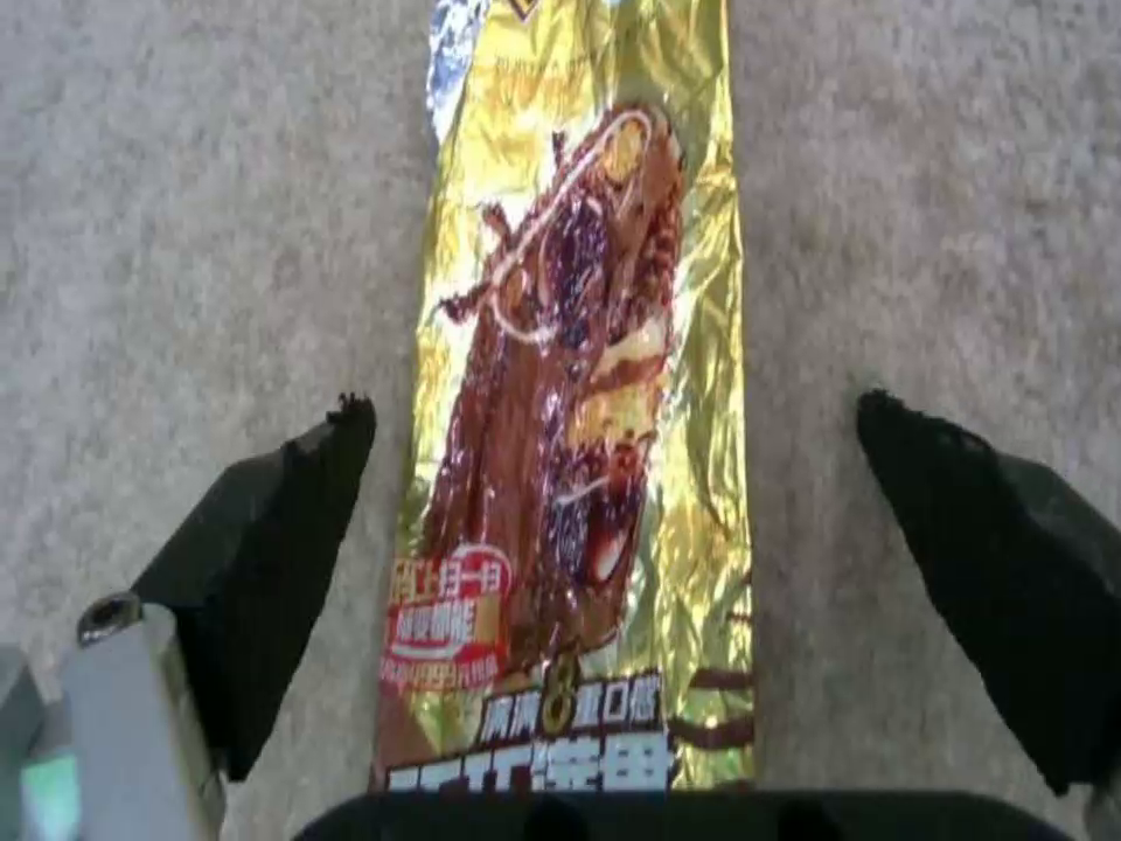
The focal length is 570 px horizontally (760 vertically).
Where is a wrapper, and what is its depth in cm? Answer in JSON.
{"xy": [566, 650], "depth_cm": 10.6}
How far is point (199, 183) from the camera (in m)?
0.153
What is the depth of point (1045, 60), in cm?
11.8
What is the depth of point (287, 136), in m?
0.149
